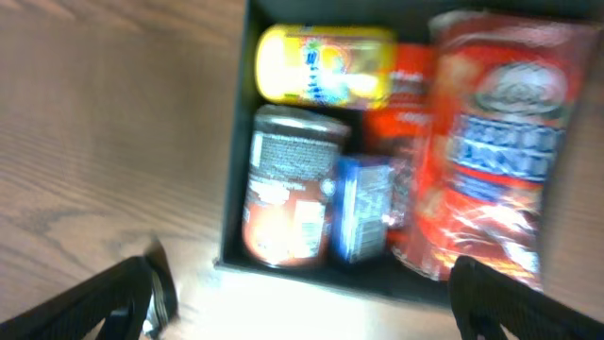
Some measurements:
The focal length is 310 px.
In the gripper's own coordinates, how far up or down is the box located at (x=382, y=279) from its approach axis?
8.1 cm down
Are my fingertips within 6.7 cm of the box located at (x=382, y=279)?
No
